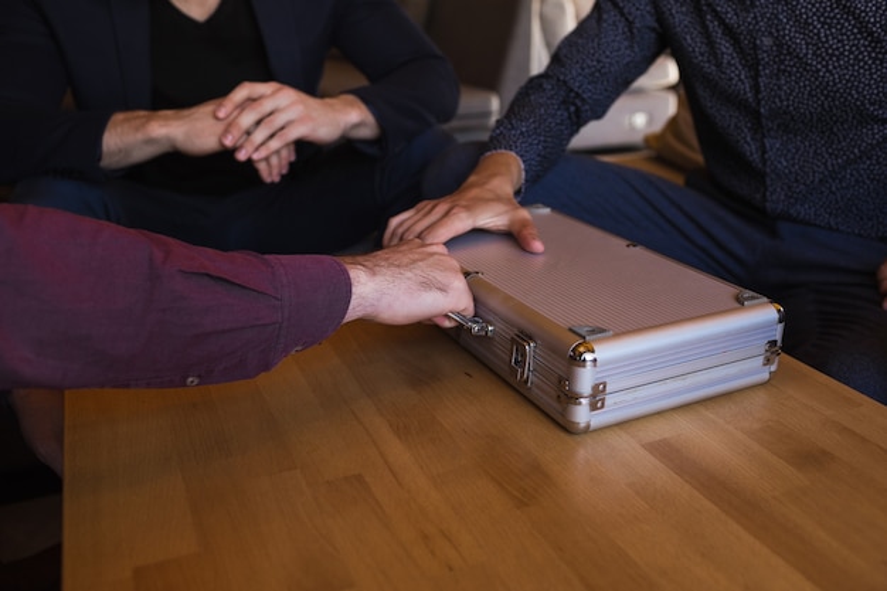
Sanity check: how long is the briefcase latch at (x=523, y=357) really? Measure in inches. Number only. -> 2.0
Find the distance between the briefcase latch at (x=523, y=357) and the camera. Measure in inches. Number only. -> 47.2
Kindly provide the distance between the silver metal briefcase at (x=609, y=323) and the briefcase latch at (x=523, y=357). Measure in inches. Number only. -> 3.3
